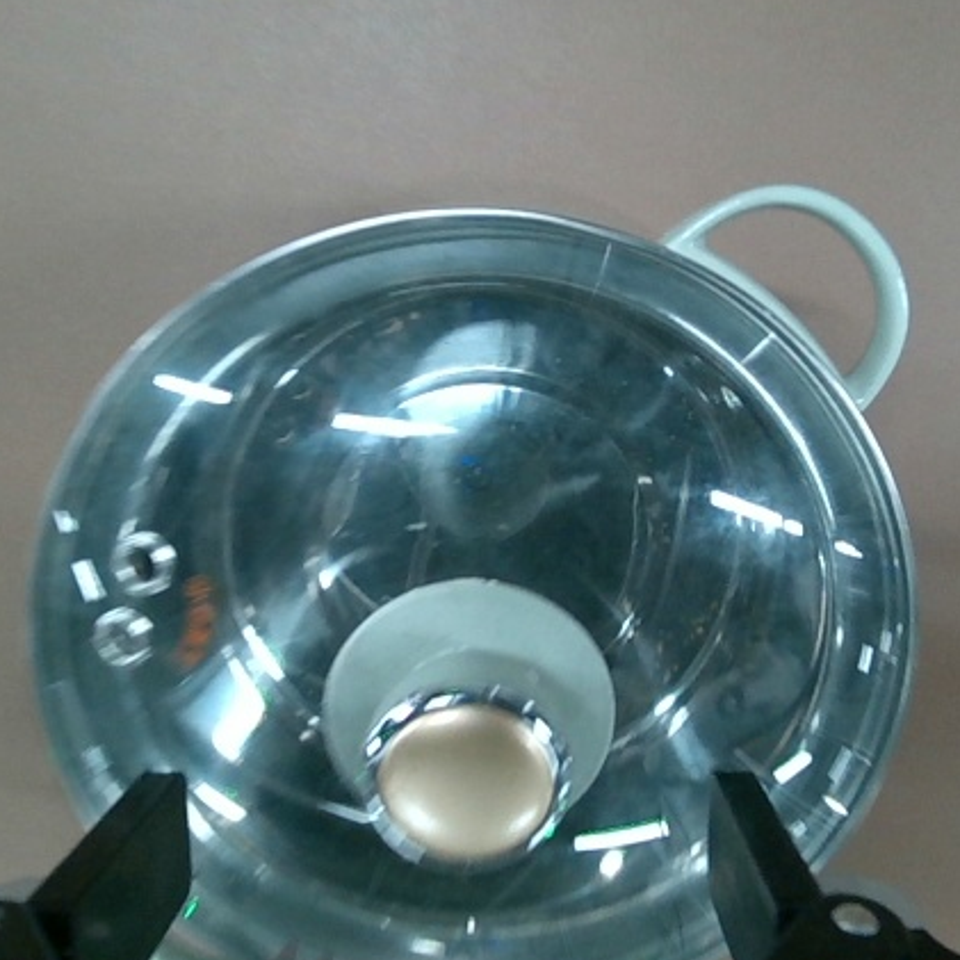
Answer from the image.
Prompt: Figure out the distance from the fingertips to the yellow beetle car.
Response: I don't see any yellow beetle car in this image.

